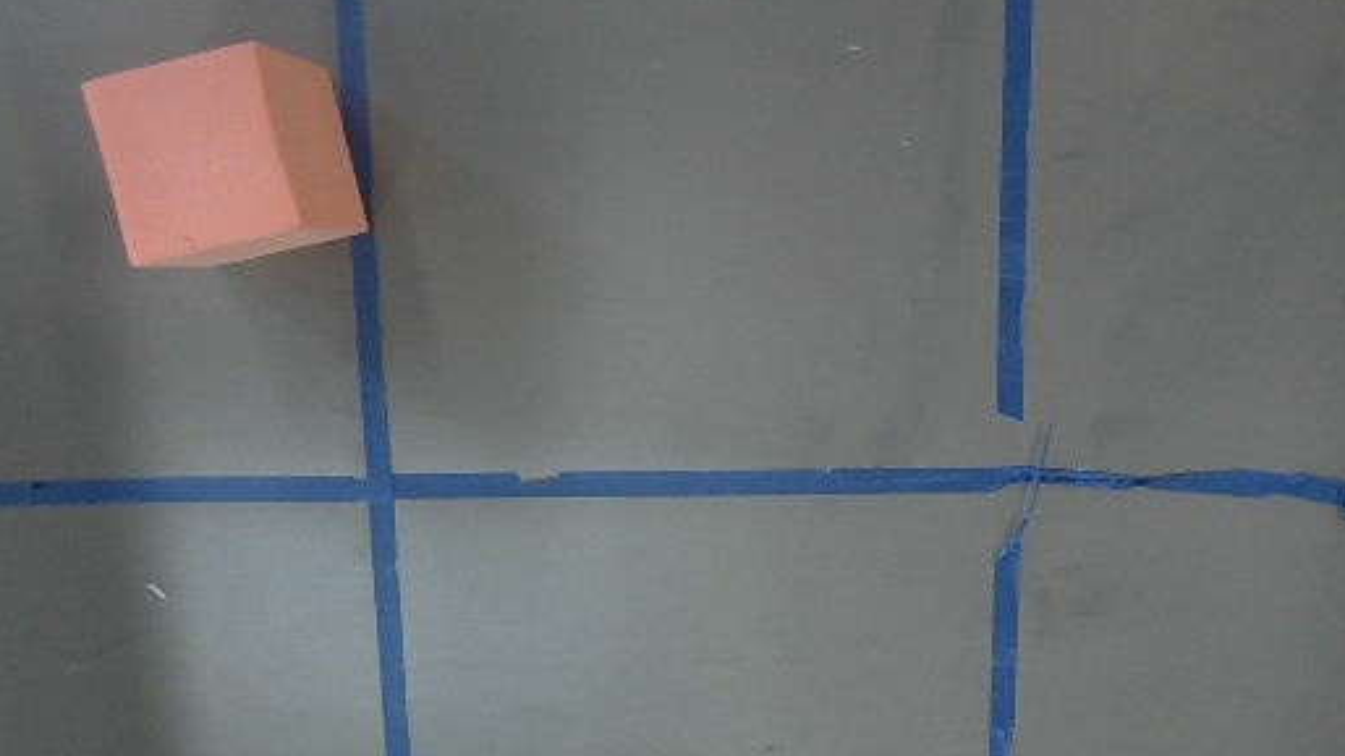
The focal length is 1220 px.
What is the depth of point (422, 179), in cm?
45.0
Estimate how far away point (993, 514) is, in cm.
46.7
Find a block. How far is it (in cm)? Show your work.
Location: (223, 145)
Edge pixels: (110, 183), (341, 128)
Size in the image = √((341 - 110)² + (183 - 128)²) = 237 px
Actual size ≈ 7.8 cm
Distance from the camera = focal length × actual size / size in the image = 1220 × 7.8 / 237 = 40.2 cm
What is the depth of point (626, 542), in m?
0.473
